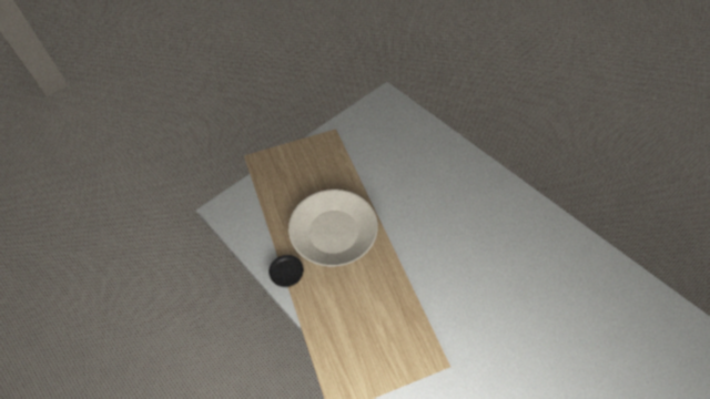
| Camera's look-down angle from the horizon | 56 degrees |
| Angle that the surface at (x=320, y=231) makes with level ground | 0 degrees |
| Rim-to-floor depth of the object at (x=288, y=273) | 1.0cm |
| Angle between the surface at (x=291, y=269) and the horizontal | 0 degrees |
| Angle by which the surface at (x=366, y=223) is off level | 31 degrees |
